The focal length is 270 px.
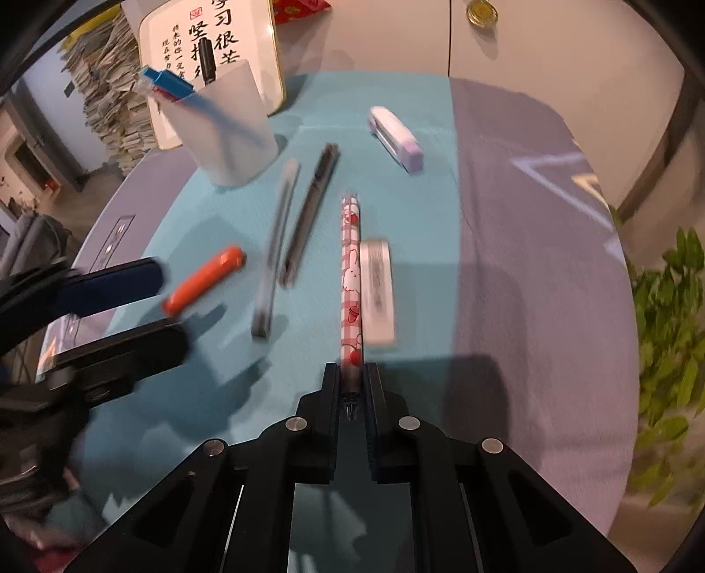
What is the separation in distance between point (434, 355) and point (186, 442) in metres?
0.145

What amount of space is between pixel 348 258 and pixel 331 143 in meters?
0.126

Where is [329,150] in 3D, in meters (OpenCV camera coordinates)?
(-0.017, -0.120, 0.193)

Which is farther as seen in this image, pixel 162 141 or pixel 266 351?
pixel 162 141

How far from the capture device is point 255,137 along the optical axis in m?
0.176

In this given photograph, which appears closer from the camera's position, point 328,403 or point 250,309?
point 328,403

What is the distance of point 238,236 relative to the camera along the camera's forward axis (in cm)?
17.5

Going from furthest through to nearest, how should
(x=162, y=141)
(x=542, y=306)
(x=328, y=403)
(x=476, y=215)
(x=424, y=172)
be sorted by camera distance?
(x=162, y=141), (x=424, y=172), (x=476, y=215), (x=542, y=306), (x=328, y=403)

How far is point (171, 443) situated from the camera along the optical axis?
0.119 meters

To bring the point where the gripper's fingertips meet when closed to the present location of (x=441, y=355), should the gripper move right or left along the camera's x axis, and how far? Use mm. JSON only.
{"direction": "right", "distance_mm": 43}

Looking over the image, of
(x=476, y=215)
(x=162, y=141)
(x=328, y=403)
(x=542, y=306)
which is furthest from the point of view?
(x=162, y=141)

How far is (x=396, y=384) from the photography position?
12.3cm

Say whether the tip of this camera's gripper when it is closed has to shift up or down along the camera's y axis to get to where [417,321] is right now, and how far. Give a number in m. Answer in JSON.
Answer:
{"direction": "up", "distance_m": 0.026}

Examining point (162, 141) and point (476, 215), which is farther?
point (162, 141)

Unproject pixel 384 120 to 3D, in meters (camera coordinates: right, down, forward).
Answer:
(0.027, -0.143, 0.179)

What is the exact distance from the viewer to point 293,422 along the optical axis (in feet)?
0.257

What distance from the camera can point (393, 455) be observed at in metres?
0.070

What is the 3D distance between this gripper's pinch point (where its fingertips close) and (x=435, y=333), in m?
0.046

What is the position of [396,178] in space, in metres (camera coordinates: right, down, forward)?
(0.033, -0.088, 0.180)

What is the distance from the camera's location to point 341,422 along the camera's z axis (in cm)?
11.8

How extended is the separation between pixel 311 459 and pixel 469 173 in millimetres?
204

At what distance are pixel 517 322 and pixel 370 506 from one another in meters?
0.119

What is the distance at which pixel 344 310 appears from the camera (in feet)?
0.441

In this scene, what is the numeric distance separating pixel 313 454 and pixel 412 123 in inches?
10.32

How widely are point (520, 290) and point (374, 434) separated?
11.7cm

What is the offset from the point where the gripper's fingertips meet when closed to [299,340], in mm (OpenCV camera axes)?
(-27, -16, 9)

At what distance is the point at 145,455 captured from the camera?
0.115m
